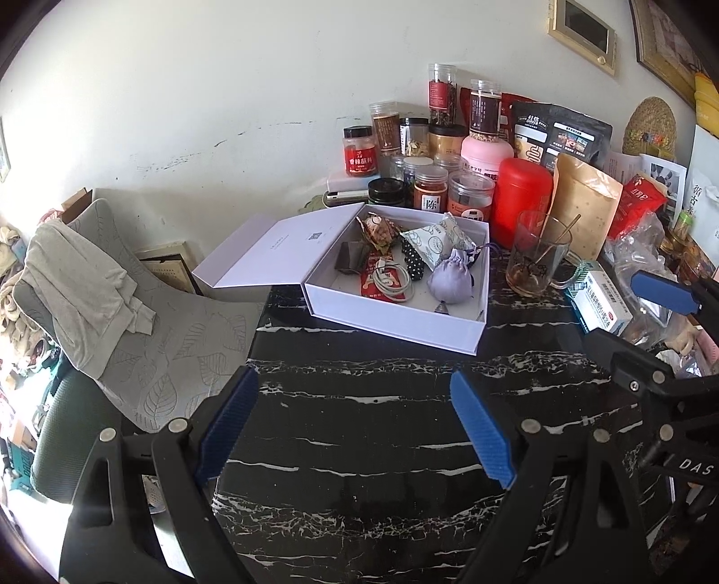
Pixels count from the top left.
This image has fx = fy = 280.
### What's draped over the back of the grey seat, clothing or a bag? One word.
Clothing

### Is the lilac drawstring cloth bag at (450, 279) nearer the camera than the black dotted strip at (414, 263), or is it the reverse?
The lilac drawstring cloth bag

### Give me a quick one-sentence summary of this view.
A black marbled table holds an open white box of small items, with jars and food bags behind it, a grey chair to the left and gripper jaws in the foreground.

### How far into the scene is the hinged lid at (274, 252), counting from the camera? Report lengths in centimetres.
About 45.7 centimeters

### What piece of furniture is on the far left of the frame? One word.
Chair

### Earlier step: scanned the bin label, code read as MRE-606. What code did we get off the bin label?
The bin label code was MRE-606.

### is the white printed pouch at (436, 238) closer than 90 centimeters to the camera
Yes

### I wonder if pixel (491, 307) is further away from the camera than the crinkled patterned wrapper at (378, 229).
No

